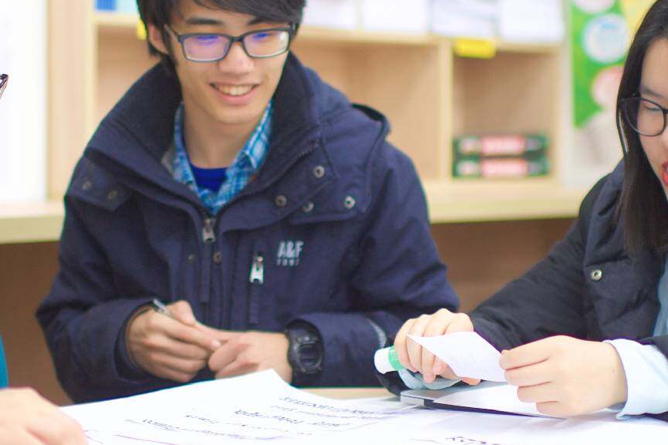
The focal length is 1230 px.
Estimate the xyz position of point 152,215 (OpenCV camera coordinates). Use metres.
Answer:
(-0.27, -0.01, 1.84)

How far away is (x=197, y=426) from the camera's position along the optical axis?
1.15 m

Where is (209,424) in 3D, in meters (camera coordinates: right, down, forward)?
(-0.12, 0.19, 1.16)

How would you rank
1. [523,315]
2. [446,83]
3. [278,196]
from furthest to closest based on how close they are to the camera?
1. [446,83]
2. [278,196]
3. [523,315]

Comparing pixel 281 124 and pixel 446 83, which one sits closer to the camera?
pixel 281 124

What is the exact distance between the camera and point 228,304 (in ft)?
6.02

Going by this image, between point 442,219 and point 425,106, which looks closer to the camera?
point 442,219

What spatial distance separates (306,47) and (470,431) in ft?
7.45

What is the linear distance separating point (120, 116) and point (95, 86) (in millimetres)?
988

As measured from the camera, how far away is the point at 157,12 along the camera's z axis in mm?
1798

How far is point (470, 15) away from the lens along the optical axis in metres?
3.42

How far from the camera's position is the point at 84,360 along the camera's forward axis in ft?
5.86

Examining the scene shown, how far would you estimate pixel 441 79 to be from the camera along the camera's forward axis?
3339 mm

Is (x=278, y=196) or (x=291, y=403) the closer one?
(x=291, y=403)

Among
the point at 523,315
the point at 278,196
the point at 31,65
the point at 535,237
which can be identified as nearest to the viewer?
the point at 523,315

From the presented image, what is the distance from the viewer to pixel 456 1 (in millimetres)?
3393

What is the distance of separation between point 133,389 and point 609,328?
2.30ft

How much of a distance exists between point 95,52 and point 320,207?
3.45 feet

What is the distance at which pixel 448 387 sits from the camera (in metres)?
1.33

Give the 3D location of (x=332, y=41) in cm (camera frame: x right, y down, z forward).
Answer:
(0, -48, 328)

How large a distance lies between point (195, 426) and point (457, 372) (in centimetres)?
27

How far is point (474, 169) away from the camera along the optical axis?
3565 mm

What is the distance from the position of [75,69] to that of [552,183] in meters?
1.67
